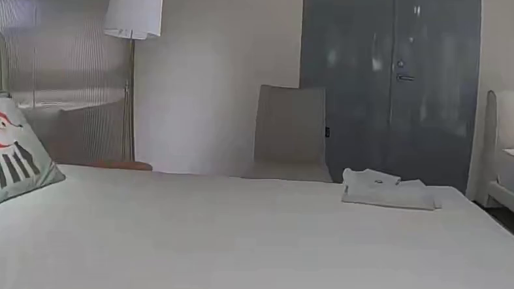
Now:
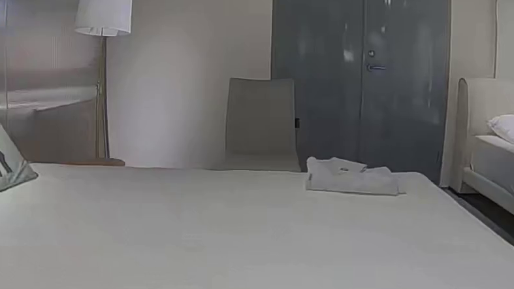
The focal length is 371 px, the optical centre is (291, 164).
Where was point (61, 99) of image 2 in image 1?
[89, 101]
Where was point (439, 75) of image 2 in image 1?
[467, 87]
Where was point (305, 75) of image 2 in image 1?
[334, 84]
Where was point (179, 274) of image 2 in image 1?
[217, 286]
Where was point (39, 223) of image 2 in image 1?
[68, 227]
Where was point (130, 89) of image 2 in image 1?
[158, 92]
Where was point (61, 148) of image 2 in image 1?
[87, 150]
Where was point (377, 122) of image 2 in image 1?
[405, 133]
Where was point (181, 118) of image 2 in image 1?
[209, 124]
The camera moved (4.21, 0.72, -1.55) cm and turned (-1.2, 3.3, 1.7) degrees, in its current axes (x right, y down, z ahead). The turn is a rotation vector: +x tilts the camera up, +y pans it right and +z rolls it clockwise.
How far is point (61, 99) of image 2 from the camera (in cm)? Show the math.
In image 1: (89, 101)
Lens distortion: too large to triangulate
Depth by eye: about 218.1 cm
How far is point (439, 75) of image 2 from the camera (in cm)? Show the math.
In image 1: (467, 87)
Lens distortion: too large to triangulate
Depth by eye: about 283.6 cm
